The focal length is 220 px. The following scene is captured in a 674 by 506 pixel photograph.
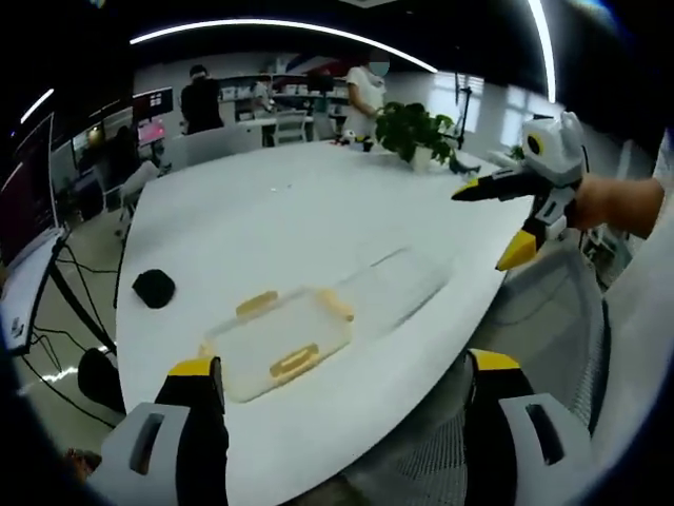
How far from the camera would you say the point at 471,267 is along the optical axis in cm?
40.0

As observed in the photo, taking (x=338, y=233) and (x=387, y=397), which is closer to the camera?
(x=387, y=397)

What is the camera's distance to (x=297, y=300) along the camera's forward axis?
1.018 ft

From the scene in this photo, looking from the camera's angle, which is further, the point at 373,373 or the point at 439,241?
the point at 439,241

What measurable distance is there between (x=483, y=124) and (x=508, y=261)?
18.081 ft

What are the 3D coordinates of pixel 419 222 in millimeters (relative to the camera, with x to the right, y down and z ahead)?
(187, -76, 520)

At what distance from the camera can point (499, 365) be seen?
0.248ft

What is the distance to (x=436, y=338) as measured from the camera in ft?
0.89

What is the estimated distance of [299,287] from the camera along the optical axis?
1.088 feet

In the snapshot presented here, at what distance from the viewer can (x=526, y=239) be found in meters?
0.16

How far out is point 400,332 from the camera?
28.0 cm

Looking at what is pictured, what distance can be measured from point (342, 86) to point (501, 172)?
5.91m

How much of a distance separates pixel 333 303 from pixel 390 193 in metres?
0.45

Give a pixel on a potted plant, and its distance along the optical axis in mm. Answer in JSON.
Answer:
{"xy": [417, 129], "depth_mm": 768}

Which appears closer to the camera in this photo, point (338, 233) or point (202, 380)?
point (202, 380)

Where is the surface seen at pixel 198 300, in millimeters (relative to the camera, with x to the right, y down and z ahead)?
(-221, 72, 287)

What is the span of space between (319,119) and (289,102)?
2921mm

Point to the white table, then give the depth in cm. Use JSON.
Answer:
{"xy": [294, 210], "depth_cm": 52.1}

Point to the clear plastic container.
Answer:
(280, 339)

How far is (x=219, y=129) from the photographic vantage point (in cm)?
89.6
